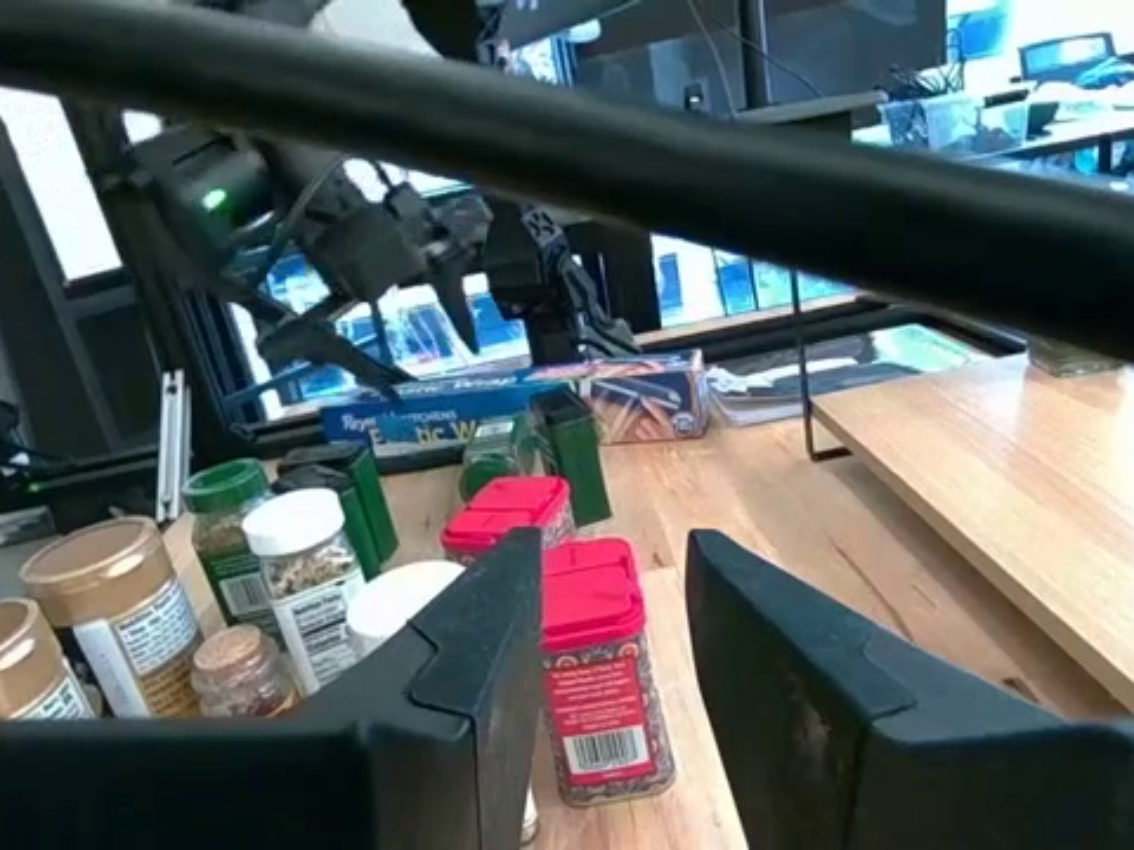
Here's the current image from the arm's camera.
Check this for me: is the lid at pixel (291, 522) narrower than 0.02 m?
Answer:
No
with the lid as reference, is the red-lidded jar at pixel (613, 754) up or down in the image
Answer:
Down
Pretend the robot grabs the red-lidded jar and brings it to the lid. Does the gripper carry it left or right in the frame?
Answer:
Left
